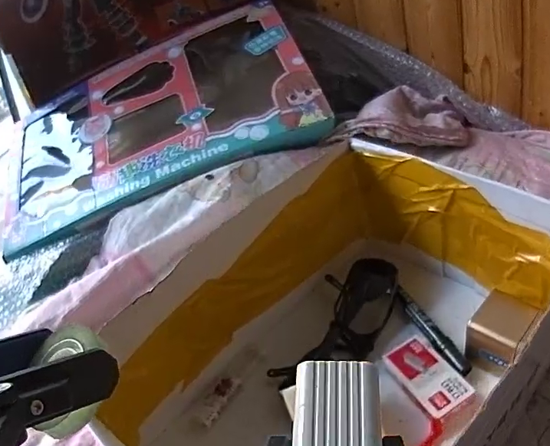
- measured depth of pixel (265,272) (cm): 39
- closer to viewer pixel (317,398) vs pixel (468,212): pixel (317,398)
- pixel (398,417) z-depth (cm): 31
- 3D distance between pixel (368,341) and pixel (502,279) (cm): 12
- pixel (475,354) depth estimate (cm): 32
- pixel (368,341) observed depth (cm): 36
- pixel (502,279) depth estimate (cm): 36
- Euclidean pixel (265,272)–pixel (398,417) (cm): 16
